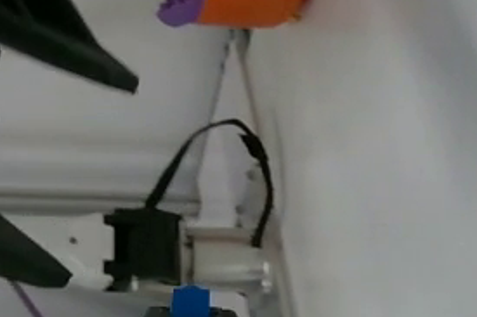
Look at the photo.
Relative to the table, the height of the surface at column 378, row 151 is 0 centimeters.
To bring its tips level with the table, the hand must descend 17 centimeters.
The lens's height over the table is 20 centimeters.
